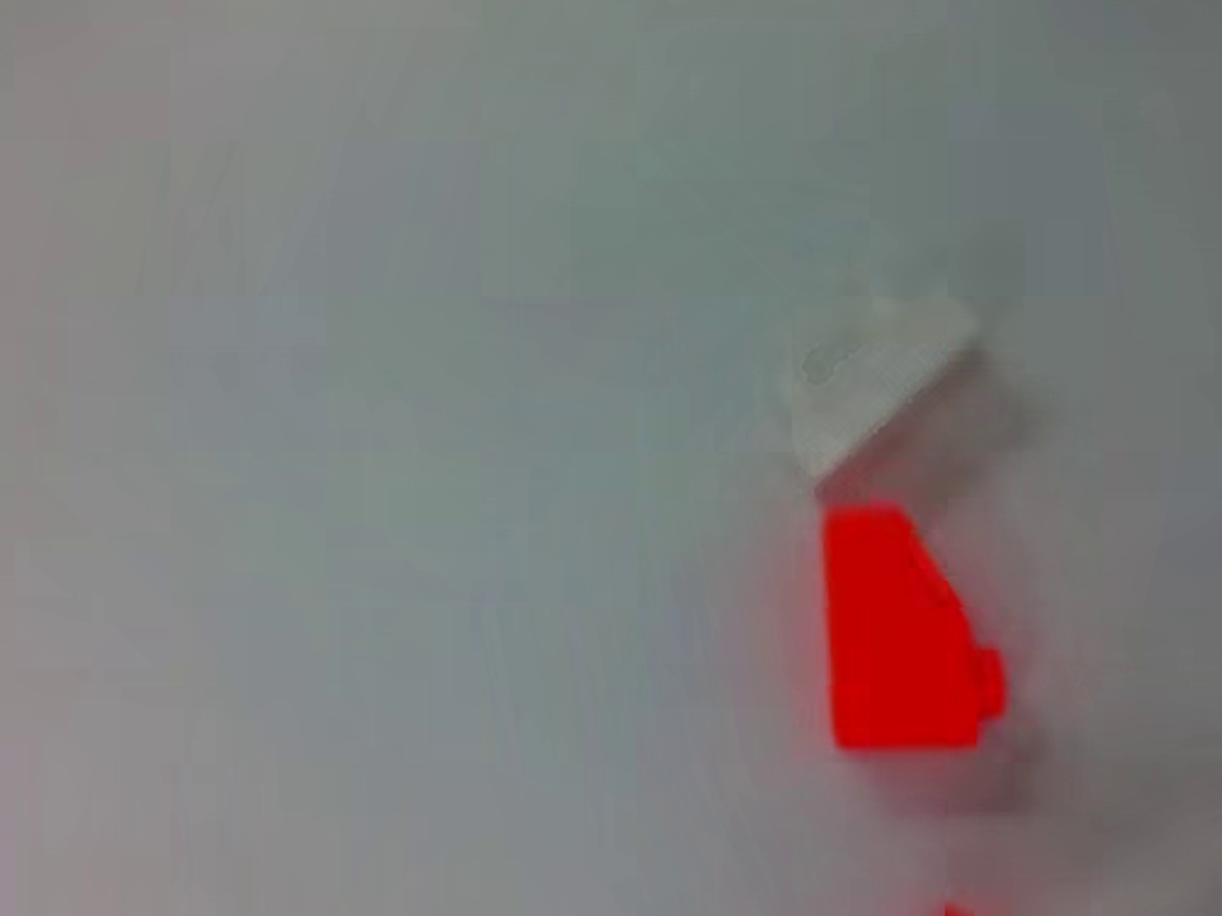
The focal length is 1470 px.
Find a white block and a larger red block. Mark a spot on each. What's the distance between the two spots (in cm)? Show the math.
White block: pixel (878, 377), depth ≈ 21.1 cm
Larger red block: pixel (902, 635), depth ≈ 20.5 cm
Difference in the image plane ≈ 3.6 cm
Depth difference = 21.1 − 20.5 = 0.6 cm
Distance = √(difference in the image plane² + depth difference²) = √(3.6² + 0.6²) = 3.6 cm
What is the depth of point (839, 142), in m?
0.217
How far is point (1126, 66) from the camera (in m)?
0.213
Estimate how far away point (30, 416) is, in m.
0.226
